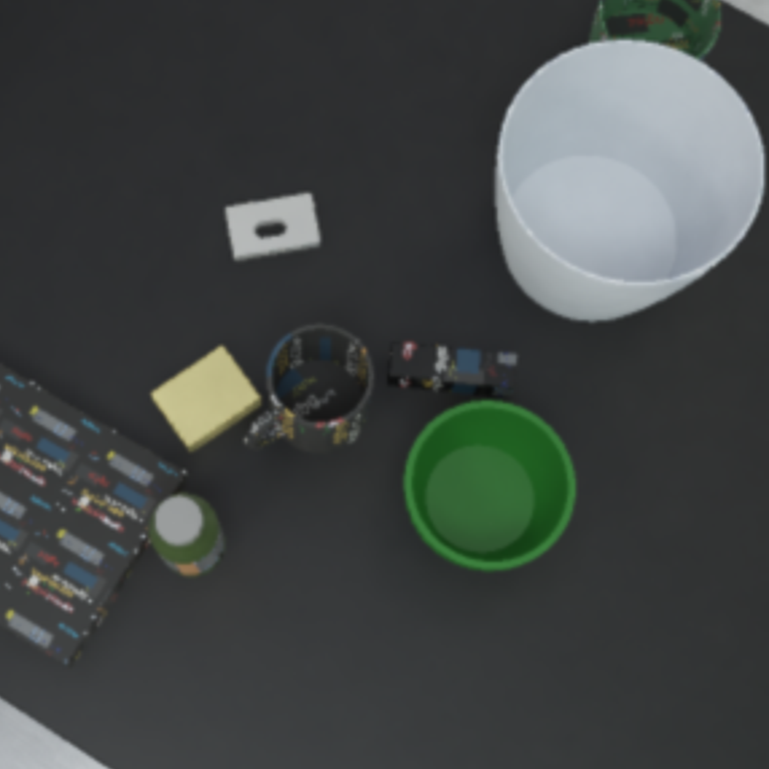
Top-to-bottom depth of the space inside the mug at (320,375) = 3.1 inches
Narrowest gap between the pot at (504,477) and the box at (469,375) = 0.9 inches
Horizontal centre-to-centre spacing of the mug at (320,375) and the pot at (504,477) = 5.4 inches
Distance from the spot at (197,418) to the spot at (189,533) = 5.2 inches
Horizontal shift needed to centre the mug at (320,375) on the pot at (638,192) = 9.7 inches
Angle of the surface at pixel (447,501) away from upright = 90 deg
